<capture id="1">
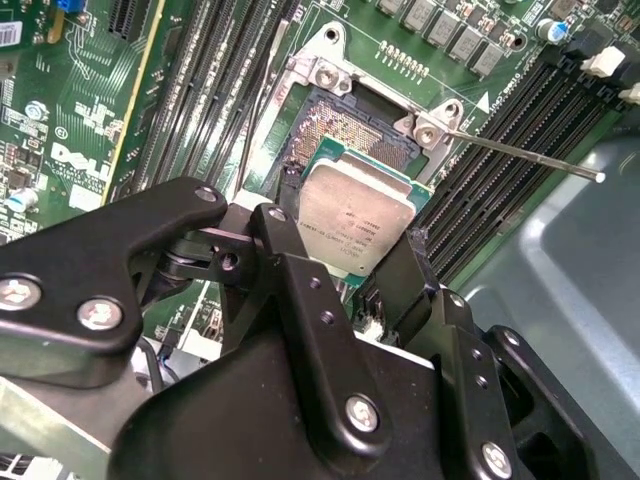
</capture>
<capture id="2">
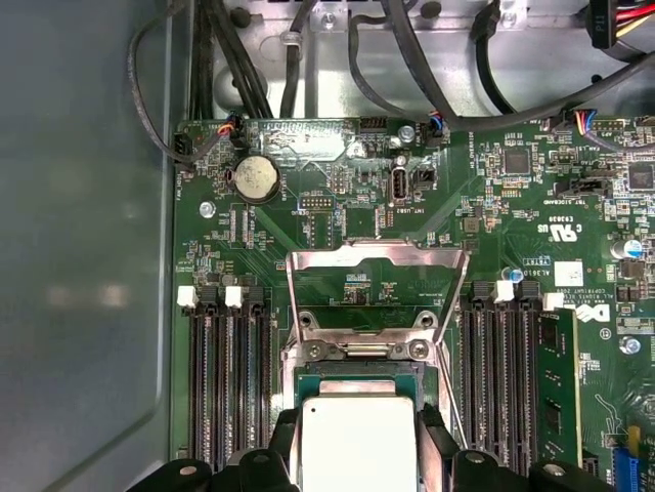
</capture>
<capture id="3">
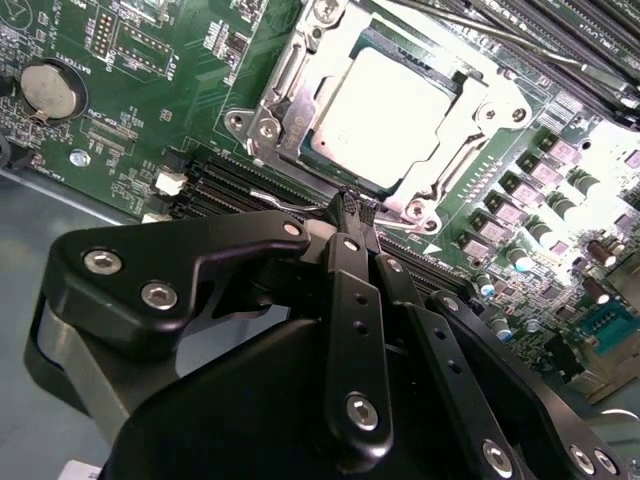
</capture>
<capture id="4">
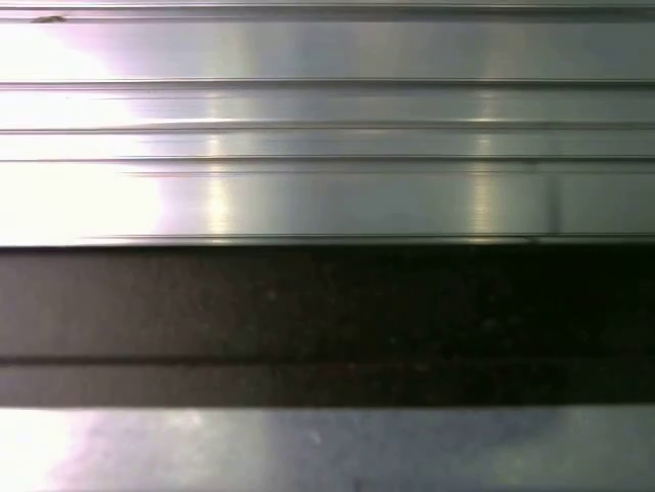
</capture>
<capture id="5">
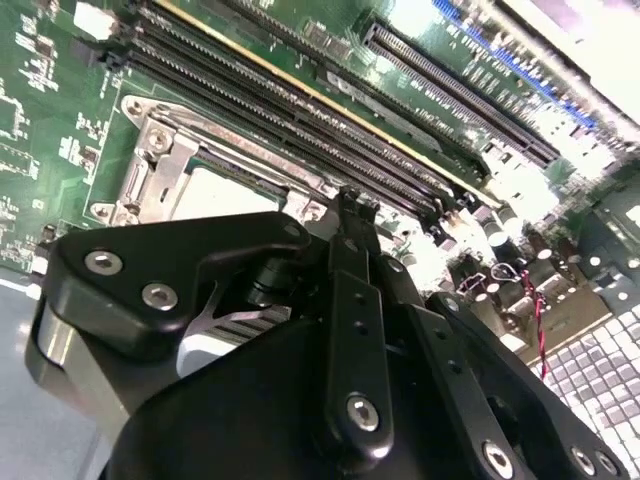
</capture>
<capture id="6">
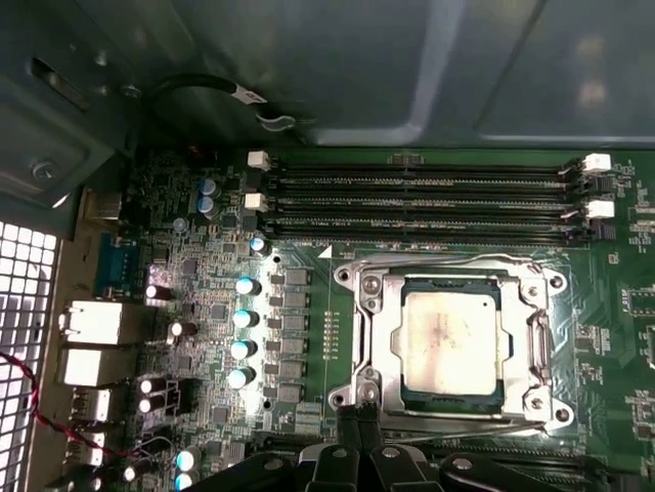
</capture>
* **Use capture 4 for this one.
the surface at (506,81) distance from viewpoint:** 0.204 m
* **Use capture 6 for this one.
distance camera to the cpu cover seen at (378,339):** 0.176 m
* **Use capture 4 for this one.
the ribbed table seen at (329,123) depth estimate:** 0.210 m
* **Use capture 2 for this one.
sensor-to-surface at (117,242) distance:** 0.149 m
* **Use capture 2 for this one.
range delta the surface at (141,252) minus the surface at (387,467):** 0.023 m
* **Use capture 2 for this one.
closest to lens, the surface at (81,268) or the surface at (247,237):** the surface at (81,268)
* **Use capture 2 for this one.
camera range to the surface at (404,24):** 0.128 m
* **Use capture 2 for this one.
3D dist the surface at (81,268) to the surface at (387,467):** 0.124 m
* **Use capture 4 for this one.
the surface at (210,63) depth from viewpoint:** 0.210 m
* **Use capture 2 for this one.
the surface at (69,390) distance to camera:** 0.120 m
